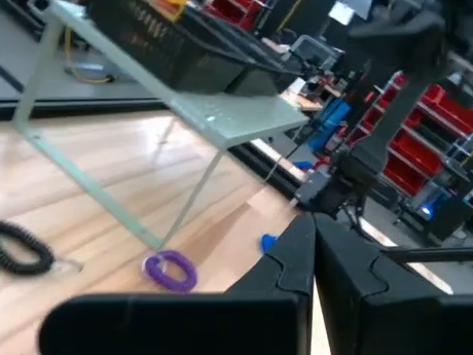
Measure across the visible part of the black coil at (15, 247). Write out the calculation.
Real size ~ 3.6 cm
Endpoints: (5, 270), (25, 229)
Size in pixels = sqrt((25 - 5)**2 + (270 - 229)**2) = 46 px
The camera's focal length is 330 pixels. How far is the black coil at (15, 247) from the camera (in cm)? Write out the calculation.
Depth = focal length * real size / size in pixels = 330 * 3.6 / 46 = 25.8 cm
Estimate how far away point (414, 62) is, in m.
0.315
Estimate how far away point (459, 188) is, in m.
3.596
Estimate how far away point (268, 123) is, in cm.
41.3
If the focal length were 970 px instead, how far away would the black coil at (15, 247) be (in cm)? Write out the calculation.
Depth = focal length * real size / size in pixels = 970 * 3.6 / 46 = 75.9 cm
